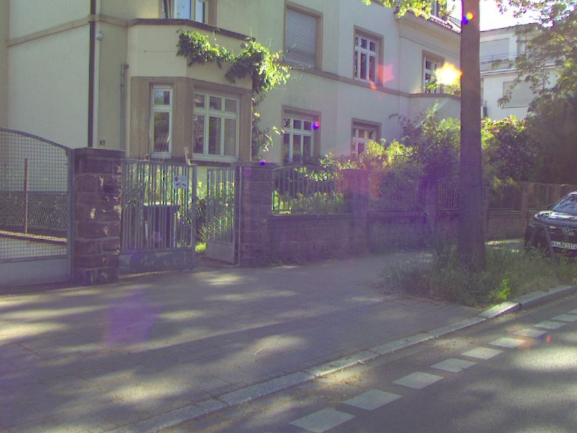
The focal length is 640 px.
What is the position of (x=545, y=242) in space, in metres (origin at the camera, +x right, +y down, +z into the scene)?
(4.79, 0.46, 12.97)

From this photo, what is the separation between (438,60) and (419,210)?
14.3 m

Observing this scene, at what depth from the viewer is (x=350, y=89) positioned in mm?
22886

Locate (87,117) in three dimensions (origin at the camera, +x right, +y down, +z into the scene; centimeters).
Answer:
(-476, -226, 1471)

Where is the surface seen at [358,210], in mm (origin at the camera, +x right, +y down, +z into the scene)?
(1436, -126, 13976)

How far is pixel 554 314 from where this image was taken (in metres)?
8.86

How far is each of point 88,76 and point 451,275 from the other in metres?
9.60

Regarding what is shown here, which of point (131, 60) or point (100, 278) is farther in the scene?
point (131, 60)

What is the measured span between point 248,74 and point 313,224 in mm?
5613

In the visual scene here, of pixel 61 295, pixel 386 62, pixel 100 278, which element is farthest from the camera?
pixel 386 62

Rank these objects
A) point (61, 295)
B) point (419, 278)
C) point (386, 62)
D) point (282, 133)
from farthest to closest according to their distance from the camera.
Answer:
point (386, 62) > point (282, 133) > point (419, 278) > point (61, 295)

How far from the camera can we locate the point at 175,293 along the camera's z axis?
8.06m

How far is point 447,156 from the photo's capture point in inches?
671

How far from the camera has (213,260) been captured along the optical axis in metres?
11.6

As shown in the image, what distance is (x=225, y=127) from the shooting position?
53.6ft

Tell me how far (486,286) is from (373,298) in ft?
6.71

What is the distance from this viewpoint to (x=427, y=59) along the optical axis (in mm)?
27621

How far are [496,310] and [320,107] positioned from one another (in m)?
13.5

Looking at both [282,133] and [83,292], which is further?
[282,133]

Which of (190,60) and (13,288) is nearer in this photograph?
(13,288)

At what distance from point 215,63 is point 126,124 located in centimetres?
266

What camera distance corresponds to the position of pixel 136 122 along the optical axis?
14250 mm

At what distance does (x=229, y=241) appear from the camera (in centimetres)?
1153
